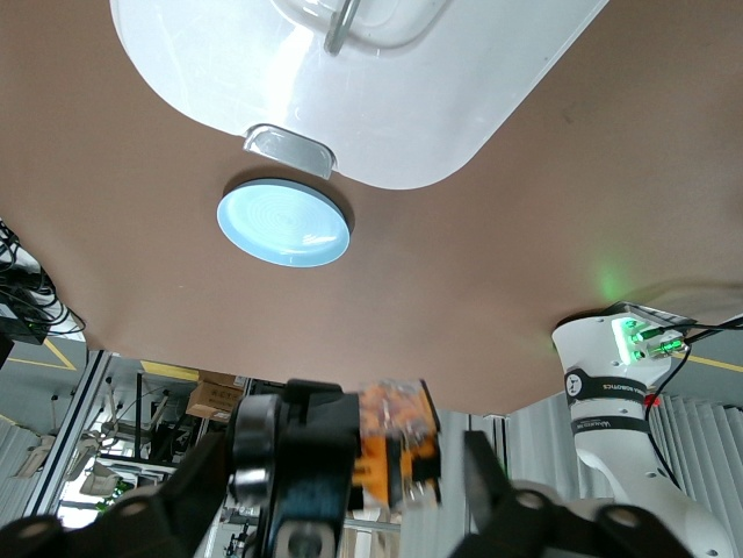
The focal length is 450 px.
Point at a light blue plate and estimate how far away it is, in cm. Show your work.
Position in the image: (276, 220)
Endpoints: (221, 201), (347, 243)
Size in pixels = √((347 − 221)² + (243 − 201)²) = 133 px
True size ≈ 18.3 cm
Depth = focal length × true size ÷ size in pixels = 450 × 18.3 ÷ 133 = 61.9 cm
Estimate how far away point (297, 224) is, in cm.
64.2
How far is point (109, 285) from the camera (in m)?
0.87
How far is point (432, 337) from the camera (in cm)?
94.3
